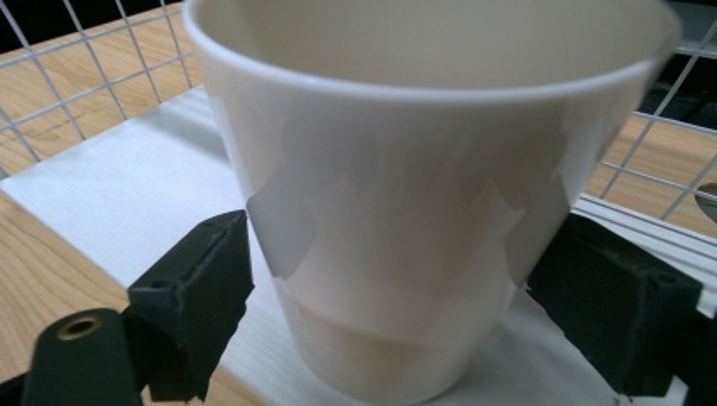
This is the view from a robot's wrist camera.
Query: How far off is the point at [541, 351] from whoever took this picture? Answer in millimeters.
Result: 123
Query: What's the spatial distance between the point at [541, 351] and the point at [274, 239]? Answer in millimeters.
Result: 107
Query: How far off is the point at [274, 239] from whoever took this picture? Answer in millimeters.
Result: 61
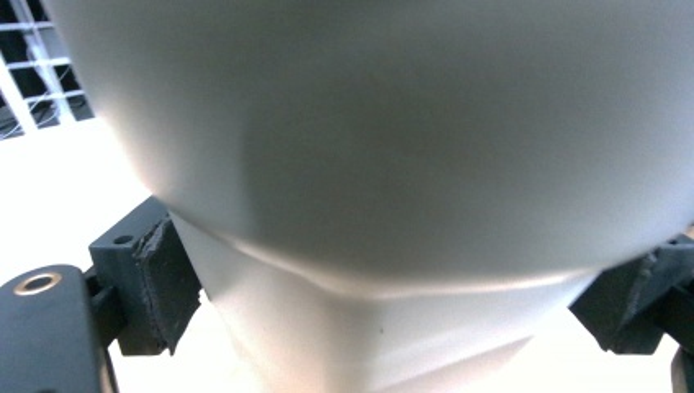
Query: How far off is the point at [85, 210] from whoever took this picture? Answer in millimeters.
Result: 298
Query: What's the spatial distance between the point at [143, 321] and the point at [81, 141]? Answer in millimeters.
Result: 405
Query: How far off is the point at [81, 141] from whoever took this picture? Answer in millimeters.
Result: 382
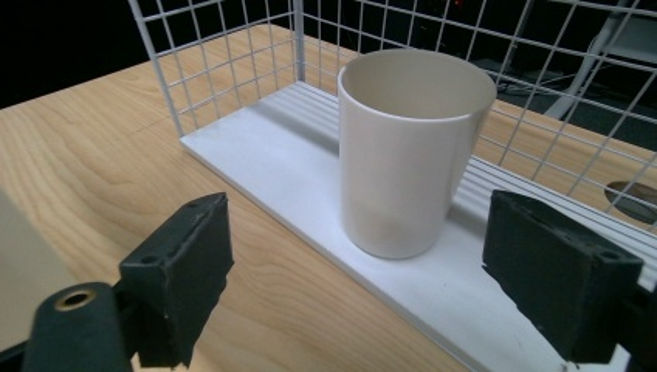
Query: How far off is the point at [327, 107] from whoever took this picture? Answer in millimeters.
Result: 340
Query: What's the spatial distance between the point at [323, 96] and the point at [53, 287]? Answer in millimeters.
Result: 270
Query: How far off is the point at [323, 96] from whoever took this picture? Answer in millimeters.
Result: 355
